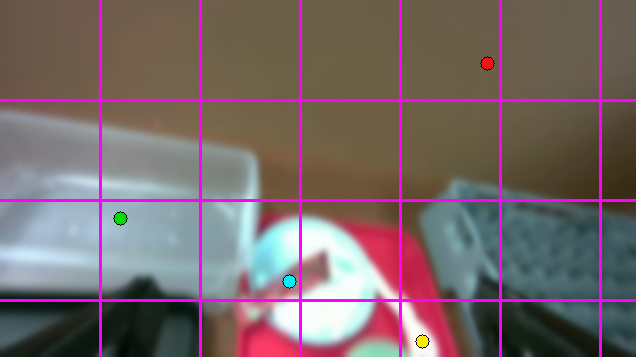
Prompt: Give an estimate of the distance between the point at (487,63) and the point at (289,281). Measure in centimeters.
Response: Looks like 48.2 centimeters.

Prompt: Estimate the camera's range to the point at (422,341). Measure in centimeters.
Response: Roughly 43.7 centimeters from the viewpoint.

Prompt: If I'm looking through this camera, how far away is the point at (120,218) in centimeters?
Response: About 43.8 centimeters from the camera.

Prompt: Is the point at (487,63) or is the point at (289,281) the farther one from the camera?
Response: The farther one is the point at (487,63).

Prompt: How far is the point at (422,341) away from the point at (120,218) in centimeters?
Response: 44.4 centimeters

